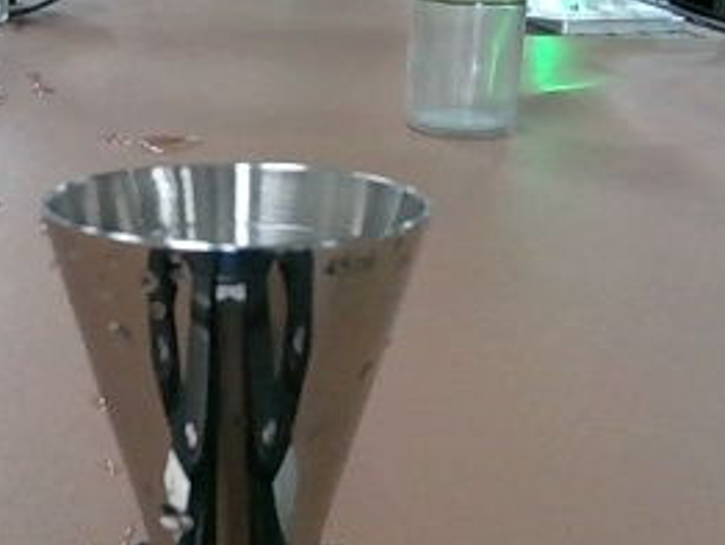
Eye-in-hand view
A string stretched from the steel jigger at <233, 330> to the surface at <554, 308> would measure 0.319 m.
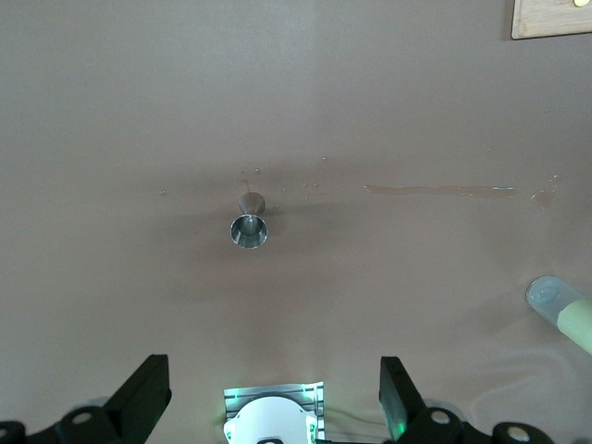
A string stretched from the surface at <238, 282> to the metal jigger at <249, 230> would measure 0.172 m.
